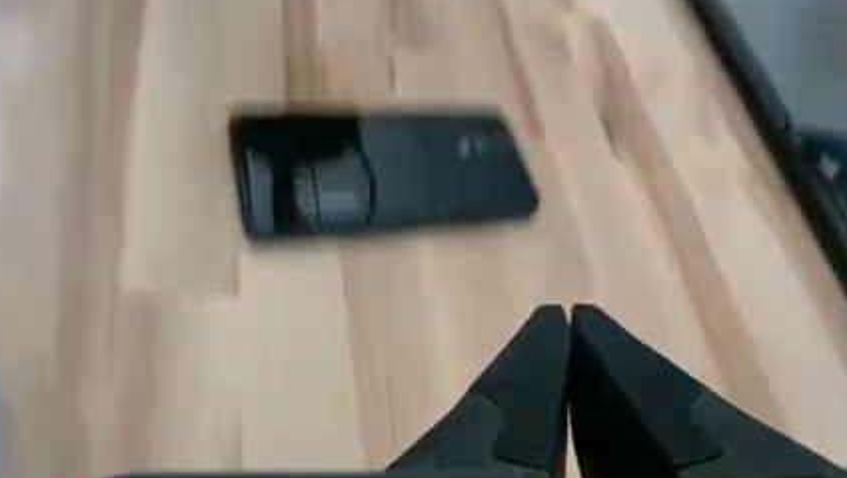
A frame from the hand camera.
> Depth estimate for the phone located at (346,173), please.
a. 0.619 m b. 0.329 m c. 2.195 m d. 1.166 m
b
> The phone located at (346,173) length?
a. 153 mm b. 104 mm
a
